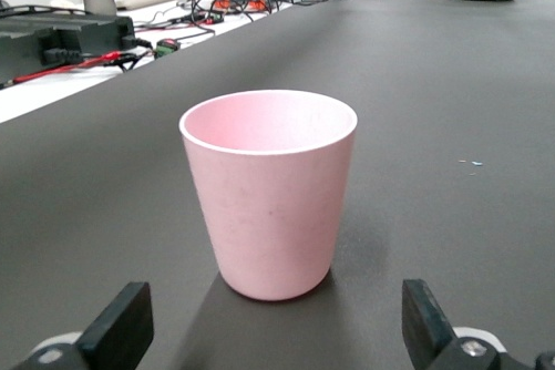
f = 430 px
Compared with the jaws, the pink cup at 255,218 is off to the left.
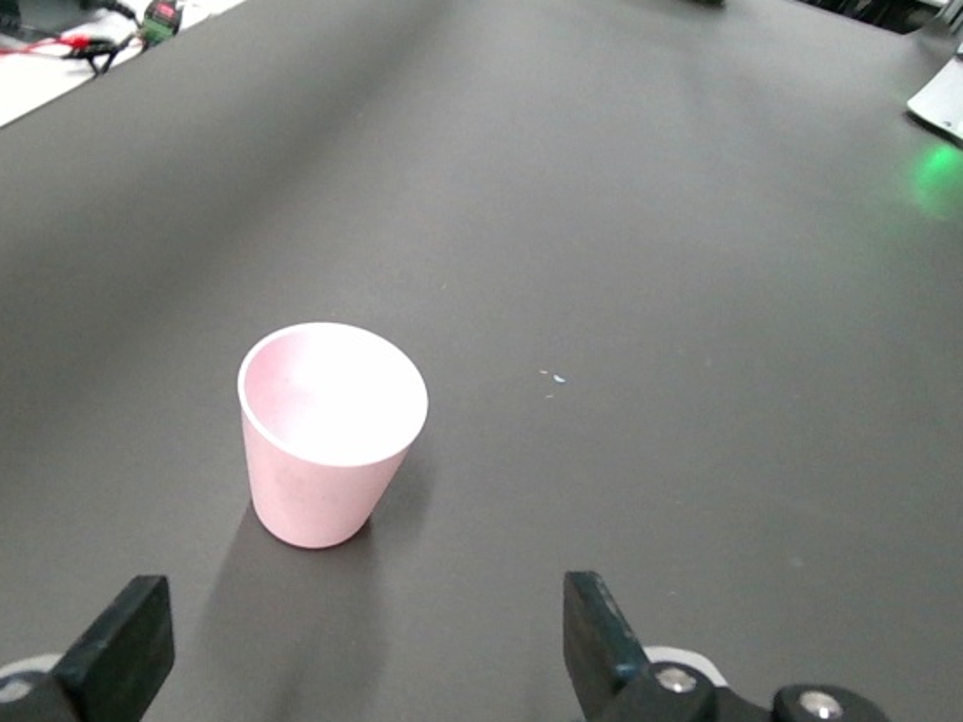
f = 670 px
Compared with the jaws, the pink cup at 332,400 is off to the left.
